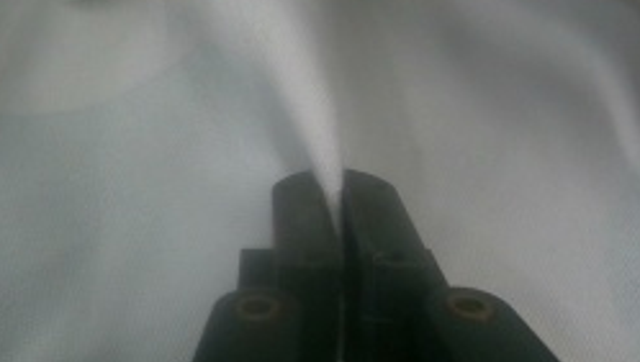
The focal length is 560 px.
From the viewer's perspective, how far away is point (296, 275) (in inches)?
3.17

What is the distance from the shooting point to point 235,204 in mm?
131

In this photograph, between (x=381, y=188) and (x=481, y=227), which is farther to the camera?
(x=481, y=227)

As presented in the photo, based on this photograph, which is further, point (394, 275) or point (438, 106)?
point (438, 106)

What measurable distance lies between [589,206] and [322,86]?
2.59 inches

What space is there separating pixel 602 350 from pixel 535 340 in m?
0.061

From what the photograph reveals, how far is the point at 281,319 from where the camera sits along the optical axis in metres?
0.070

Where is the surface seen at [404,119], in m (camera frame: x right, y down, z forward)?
(0.021, -0.015, 0.141)

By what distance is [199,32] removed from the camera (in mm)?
142

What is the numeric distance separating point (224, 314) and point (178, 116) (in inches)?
3.30

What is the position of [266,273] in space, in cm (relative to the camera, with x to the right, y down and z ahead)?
(-0.8, 1.4, 8.5)

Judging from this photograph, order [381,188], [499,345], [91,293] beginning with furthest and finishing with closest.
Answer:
1. [91,293]
2. [381,188]
3. [499,345]

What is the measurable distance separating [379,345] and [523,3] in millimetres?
101

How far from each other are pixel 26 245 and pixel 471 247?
0.107 m

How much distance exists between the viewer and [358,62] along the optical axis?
142 mm

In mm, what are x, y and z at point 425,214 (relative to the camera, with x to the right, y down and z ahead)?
(24, 8, 131)

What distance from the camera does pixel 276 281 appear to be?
0.082 meters

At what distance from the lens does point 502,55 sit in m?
0.142

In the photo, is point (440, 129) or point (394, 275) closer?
point (394, 275)

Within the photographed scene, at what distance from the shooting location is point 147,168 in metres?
0.140

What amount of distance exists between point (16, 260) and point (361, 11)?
0.353 feet

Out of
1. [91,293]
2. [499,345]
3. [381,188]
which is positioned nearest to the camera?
[499,345]

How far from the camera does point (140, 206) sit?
0.136 m
